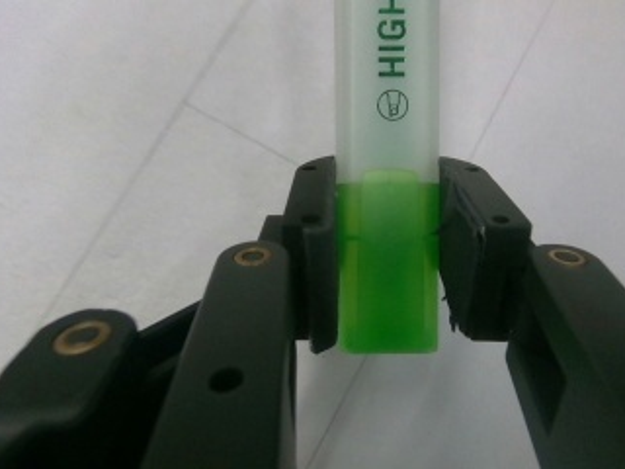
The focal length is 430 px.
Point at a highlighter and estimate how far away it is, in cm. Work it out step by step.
Location: (389, 147)
Opposite edges: (336, 176), (438, 176)
Size in pixels = 438 - 336 = 102 px
Physical size ≈ 2.2 cm
Distance = focal length × physical size / size in pixels = 430 × 2.2 / 102 = 9.3 cm
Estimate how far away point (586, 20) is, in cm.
14.5
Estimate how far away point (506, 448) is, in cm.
12.7
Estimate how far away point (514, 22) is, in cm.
14.4
